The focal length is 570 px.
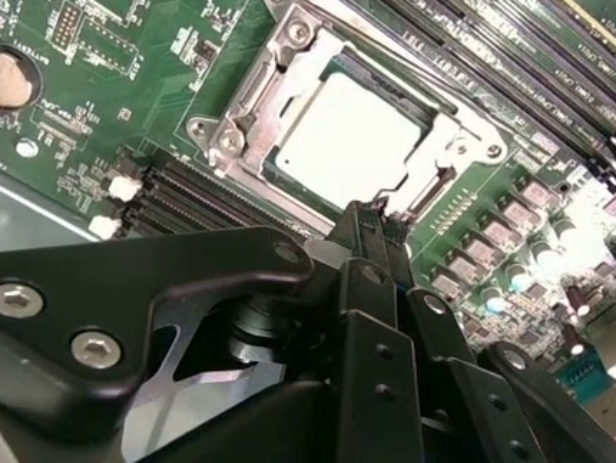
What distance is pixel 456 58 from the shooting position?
0.192m

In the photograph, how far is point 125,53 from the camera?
0.203 metres

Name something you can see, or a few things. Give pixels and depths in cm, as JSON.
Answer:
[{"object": "silvery cpu cover", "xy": [260, 88], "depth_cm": 19.8}, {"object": "green motherboard", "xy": [55, 96], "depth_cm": 21.3}]

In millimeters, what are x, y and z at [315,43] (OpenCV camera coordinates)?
(3, -61, 188)

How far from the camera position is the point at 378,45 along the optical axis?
18.1 centimetres

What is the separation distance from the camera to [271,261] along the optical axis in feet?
0.361

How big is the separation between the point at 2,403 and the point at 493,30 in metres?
0.175

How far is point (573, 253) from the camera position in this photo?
227 mm

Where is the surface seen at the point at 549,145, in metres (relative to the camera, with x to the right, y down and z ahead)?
(0.088, -0.031, 0.205)

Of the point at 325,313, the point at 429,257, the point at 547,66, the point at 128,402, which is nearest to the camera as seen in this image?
the point at 128,402

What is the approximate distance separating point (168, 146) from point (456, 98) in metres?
0.107

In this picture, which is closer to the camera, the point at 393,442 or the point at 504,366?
the point at 393,442

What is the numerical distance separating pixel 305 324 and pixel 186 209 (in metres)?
0.127

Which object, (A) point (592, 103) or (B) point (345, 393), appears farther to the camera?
(A) point (592, 103)

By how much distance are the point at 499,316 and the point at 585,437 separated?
15.0cm

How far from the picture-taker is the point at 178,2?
7.58 inches

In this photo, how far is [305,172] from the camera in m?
0.210

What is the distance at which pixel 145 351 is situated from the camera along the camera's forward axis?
0.076 metres
